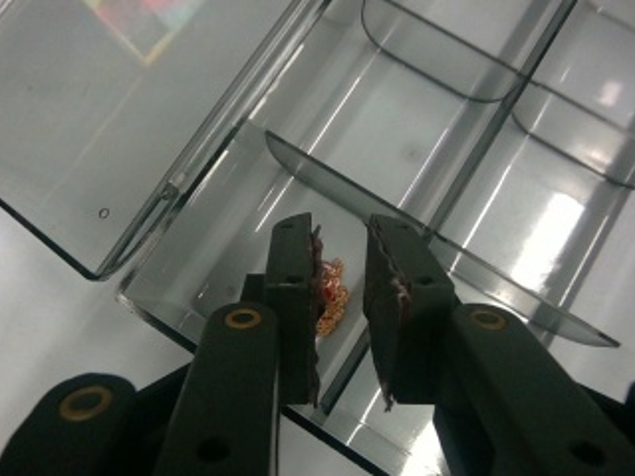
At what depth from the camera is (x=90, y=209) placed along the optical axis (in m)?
0.15

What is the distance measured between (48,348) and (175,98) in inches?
3.95

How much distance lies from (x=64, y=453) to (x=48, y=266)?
0.399 ft

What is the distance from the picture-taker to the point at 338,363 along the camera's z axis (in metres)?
0.14

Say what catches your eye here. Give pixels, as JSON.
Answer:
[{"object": "small gold chain", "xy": [332, 298]}]

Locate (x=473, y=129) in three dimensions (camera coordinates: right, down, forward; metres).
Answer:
(0.056, -0.039, 0.159)

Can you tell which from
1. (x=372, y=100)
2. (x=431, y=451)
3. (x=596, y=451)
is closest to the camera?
(x=596, y=451)

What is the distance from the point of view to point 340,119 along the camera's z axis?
0.520 feet

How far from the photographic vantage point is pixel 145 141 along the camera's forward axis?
0.16 metres

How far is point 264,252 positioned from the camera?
149 millimetres

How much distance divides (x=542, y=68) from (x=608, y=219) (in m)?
0.06

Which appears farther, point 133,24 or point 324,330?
point 133,24

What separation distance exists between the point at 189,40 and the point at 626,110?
0.545 feet

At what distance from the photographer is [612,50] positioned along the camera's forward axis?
0.17 m

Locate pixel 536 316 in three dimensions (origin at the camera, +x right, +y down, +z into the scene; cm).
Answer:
(7.0, 2.5, 14.0)

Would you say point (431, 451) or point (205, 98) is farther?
point (205, 98)

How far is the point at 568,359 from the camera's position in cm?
14.7

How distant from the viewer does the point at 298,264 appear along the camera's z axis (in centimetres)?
8.5
